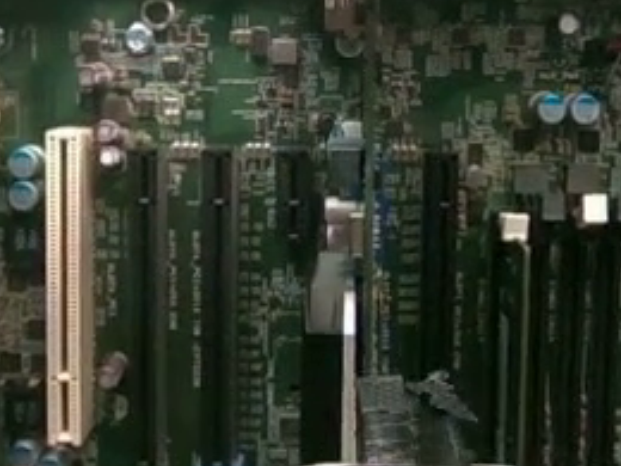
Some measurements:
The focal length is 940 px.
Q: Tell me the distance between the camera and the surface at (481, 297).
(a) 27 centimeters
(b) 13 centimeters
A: (a)
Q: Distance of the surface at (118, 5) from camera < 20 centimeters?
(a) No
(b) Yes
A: (a)
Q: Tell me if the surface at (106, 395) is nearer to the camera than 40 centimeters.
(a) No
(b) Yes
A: (b)
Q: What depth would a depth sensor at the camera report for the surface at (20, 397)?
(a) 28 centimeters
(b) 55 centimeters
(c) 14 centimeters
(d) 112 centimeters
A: (a)
